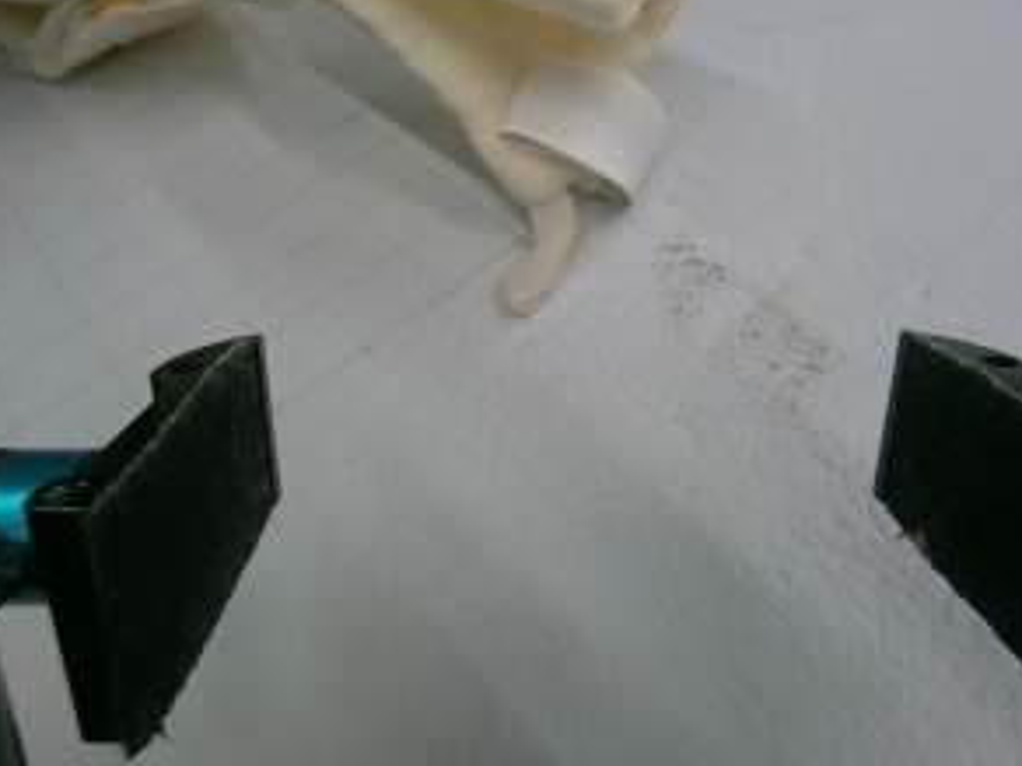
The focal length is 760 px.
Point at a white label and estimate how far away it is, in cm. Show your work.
Position in the image: (593, 127)
Endpoints: (522, 82), (653, 157)
Size in pixels = √((653 - 522)² + (157 - 82)²) = 151 px
True size ≈ 3.8 cm
Depth = focal length · true size / size in pixels = 760 · 3.8 / 151 = 19.1 cm
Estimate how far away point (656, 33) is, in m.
0.20
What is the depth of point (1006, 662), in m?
0.12
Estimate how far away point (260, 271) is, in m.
0.20
